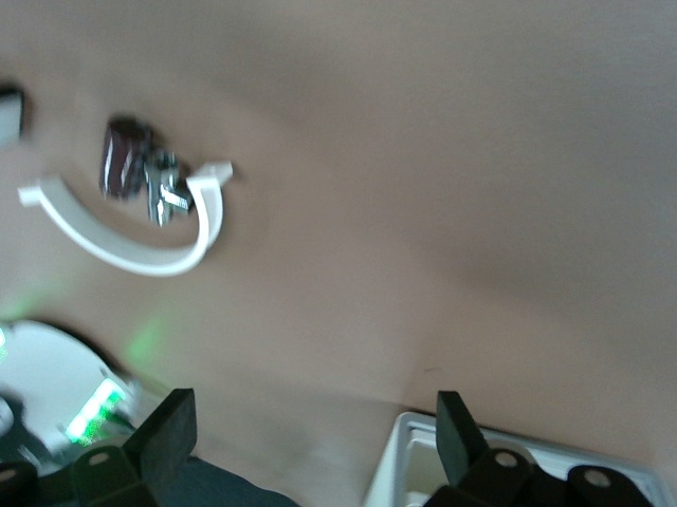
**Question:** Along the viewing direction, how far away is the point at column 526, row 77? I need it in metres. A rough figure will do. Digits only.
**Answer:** 0.22

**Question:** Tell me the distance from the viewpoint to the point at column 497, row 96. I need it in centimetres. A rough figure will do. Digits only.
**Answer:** 23

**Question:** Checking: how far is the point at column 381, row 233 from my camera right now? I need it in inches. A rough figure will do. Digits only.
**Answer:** 12

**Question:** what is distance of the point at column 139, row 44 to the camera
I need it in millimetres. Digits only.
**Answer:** 259

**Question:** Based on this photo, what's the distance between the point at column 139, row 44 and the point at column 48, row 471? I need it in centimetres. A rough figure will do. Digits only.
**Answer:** 49

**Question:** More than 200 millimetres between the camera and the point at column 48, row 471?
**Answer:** yes

